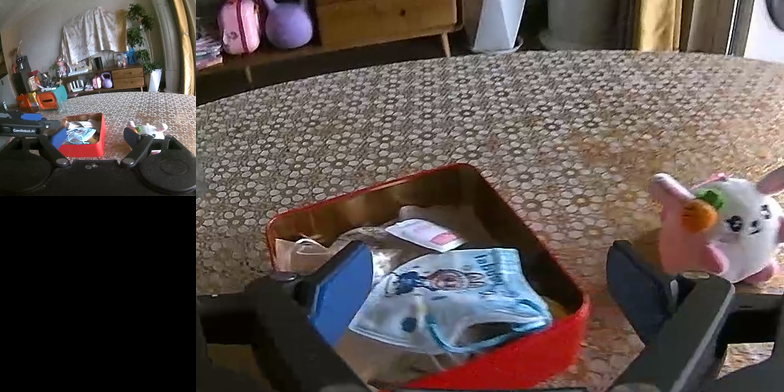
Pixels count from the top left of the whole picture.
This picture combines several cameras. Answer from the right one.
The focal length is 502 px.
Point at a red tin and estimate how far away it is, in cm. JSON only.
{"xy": [496, 360], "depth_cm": 26.2}
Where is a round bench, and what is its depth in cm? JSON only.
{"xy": [562, 113], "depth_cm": 61.7}
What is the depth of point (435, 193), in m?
0.420
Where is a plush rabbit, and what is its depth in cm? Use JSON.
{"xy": [729, 223], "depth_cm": 32.7}
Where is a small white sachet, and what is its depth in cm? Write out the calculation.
Pixel: (426, 233)
Endpoints: (395, 223), (459, 246)
Size in the image = sqrt((459 - 395)^2 + (246 - 223)^2) = 68 px
Real size ≈ 5.1 cm
Distance = focal length * real size / size in the image = 502 * 5.1 / 68 = 37.6 cm
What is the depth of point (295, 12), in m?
1.572
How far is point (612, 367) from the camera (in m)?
0.315
